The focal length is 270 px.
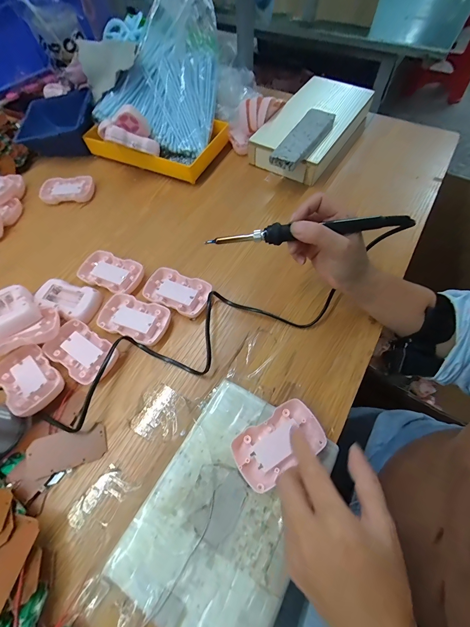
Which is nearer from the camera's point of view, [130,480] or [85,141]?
[130,480]

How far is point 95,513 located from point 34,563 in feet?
0.17

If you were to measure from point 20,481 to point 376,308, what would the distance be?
422 millimetres

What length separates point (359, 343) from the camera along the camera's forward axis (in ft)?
1.11

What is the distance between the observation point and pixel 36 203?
48.4 cm

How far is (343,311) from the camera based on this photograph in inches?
14.08

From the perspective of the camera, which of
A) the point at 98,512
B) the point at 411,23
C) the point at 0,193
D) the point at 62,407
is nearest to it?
the point at 98,512

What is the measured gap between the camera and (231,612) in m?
0.22

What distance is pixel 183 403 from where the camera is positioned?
1.016 ft

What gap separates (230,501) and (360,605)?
12.0 centimetres

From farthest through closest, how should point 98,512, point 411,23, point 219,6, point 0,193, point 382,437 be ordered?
point 411,23
point 219,6
point 0,193
point 382,437
point 98,512

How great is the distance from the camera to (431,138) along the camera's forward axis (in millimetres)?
576

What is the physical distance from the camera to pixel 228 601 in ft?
0.74

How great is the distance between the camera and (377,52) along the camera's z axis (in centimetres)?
68.8

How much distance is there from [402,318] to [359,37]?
0.84 m

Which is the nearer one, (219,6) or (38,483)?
(38,483)

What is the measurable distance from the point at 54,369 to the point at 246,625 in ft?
0.99

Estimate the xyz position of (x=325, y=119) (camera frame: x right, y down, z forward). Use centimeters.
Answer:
(15.5, -33.1, 46.4)

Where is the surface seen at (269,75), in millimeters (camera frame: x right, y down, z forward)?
(153, -1055, 1203)

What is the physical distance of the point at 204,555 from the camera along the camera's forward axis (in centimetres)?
24.0

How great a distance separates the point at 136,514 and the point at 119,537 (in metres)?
0.02

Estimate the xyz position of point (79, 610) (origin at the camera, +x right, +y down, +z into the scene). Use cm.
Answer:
(-13.1, 25.0, 22.8)

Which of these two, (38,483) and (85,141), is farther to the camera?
(85,141)
